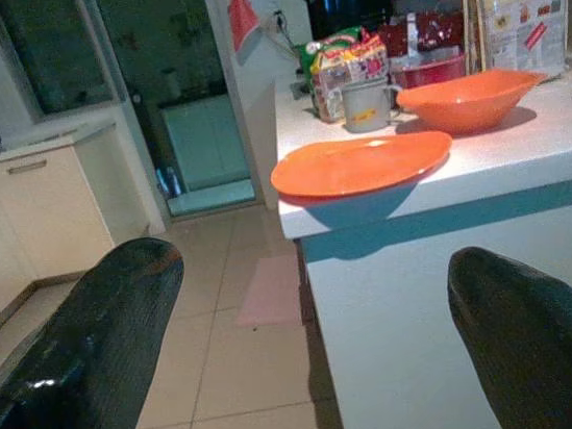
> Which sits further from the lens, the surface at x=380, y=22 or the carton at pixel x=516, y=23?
The surface at x=380, y=22 is further.
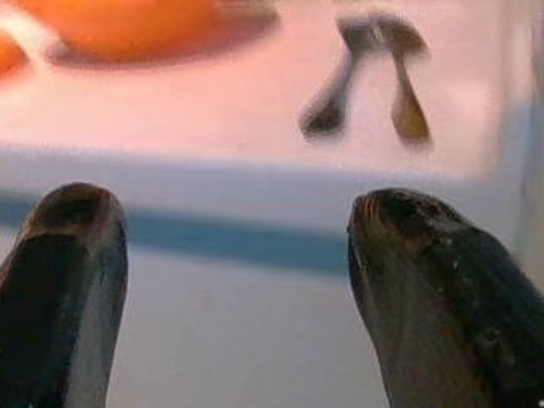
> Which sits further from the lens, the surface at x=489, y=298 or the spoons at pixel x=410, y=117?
The spoons at pixel x=410, y=117 is further.
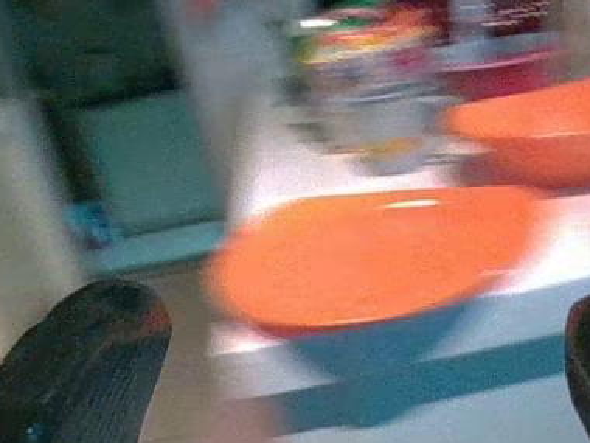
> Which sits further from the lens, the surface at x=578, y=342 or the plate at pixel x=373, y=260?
The plate at pixel x=373, y=260 is further.
